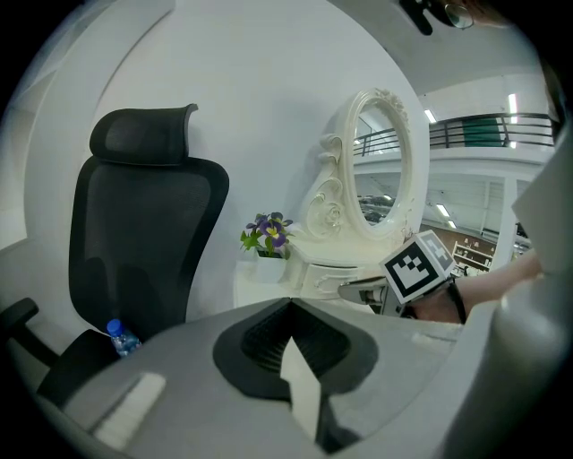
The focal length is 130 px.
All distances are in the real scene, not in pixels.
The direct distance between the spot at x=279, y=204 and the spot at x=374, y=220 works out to 16.9 inches.
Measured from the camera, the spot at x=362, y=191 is 19.4 inches away.
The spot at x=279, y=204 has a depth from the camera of 16.5 inches.
